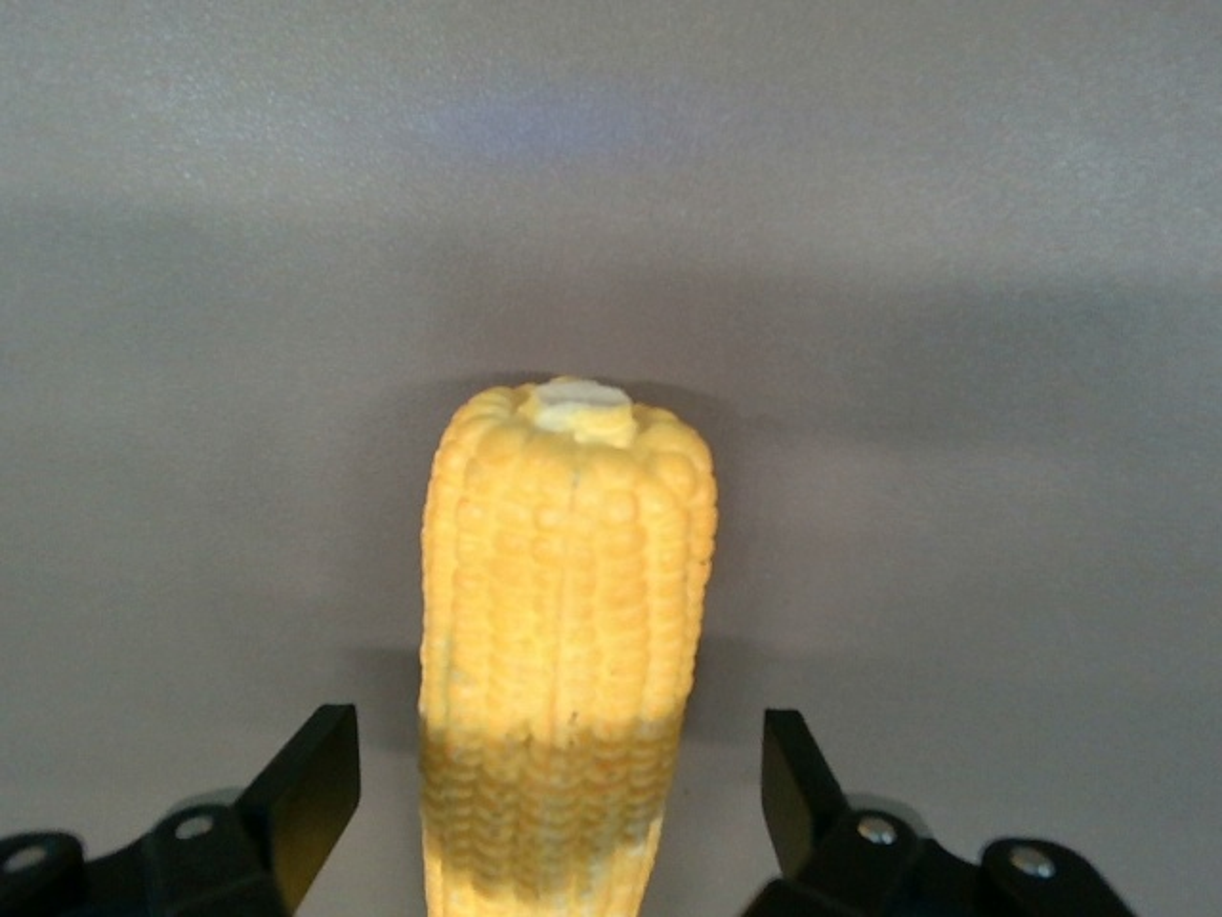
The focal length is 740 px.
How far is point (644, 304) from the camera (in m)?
0.142
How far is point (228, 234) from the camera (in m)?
0.141
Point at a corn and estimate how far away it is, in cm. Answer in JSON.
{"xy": [569, 507], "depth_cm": 11.2}
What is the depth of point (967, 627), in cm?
16.0
